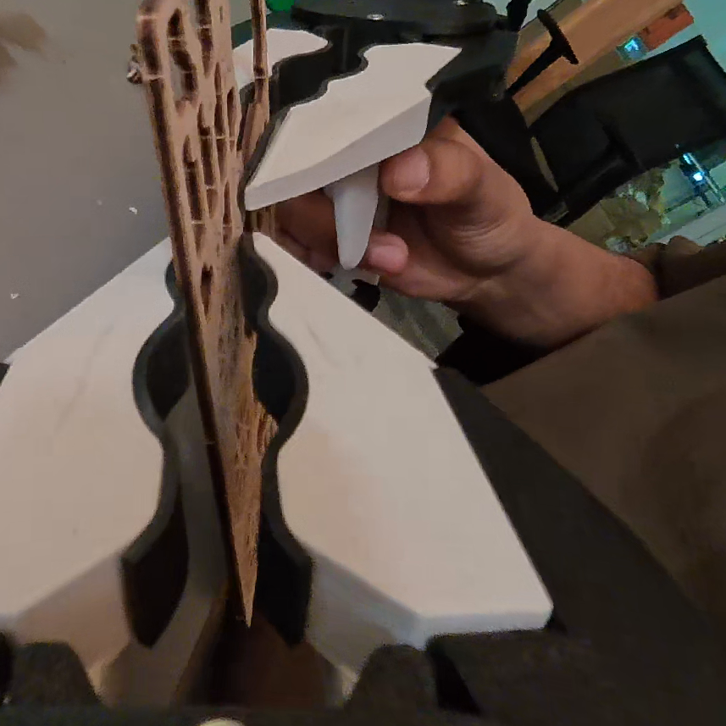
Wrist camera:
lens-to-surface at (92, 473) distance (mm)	75
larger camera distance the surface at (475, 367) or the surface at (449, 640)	surface at (475, 367)
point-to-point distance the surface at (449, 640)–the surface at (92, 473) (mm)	41
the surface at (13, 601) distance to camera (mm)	62
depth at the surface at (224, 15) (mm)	113
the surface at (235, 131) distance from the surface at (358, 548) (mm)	90
